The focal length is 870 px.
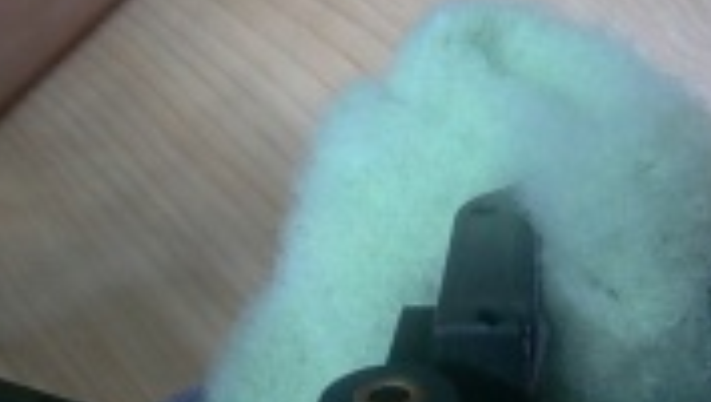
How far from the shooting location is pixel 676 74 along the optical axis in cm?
18.5

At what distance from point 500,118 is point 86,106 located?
190 mm

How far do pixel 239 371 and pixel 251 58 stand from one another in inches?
6.20

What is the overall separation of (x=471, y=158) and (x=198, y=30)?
0.177 m

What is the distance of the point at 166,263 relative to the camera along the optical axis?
8.81 inches

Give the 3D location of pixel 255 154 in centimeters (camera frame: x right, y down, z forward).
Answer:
(-2.4, -1.1, 22.8)

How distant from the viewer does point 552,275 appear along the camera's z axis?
0.291ft

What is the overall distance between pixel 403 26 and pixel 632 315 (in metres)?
0.153

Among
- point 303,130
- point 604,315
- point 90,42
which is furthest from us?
point 90,42

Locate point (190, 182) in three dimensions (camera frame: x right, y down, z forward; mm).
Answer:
(-40, -4, 233)

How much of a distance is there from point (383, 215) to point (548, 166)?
0.019m

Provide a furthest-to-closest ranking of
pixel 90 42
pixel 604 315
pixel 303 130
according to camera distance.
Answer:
pixel 90 42 → pixel 303 130 → pixel 604 315

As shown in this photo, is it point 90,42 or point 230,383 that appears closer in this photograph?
point 230,383

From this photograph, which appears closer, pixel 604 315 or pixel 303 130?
pixel 604 315

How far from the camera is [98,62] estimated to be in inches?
10.64

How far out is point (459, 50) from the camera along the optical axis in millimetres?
98

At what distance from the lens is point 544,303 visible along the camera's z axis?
0.088 meters

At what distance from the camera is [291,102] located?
23.1cm

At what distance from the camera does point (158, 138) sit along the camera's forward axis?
24.5cm

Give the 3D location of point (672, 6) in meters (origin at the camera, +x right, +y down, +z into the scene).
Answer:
(0.073, -0.045, 0.193)

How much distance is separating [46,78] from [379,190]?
0.204m

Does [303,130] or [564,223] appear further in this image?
[303,130]

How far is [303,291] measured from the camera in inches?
3.79
